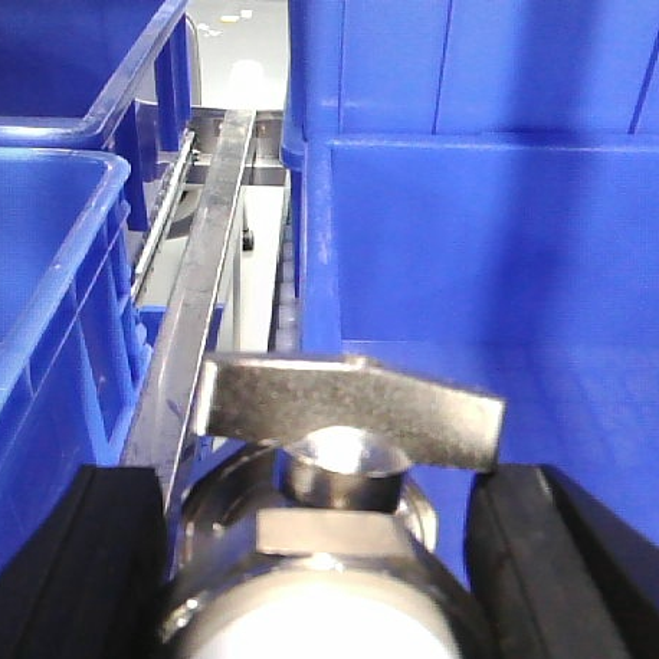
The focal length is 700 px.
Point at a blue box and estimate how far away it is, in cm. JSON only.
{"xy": [589, 281], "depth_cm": 52.5}
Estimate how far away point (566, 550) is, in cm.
9.2
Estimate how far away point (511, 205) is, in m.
0.48
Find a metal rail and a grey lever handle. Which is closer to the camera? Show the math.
Metal rail: pixel (160, 442), depth ~ 47.3 cm
Grey lever handle: pixel (265, 399), depth ~ 11.2 cm
Compare the depths: 11.2 < 47.3
Closer to the camera: grey lever handle
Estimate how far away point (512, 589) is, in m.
0.09
